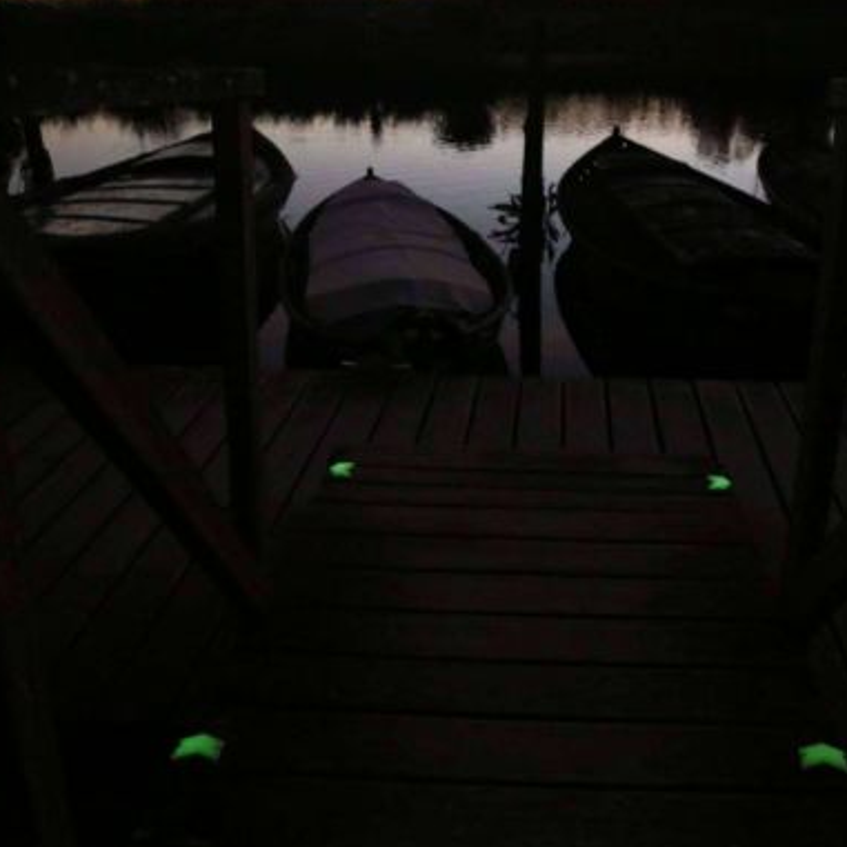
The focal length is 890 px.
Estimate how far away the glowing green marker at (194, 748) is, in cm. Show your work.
Opposite edges: (173, 747), (223, 748)
Real size parallel to the image plane: about 13.3 cm
Size in the image = sqrt((223 - 173)^2 + (748 - 747)^2) = 50 px
Distance from the camera = focal length * real size / size in the image = 890 * 13.3 / 50 = 236.7 cm
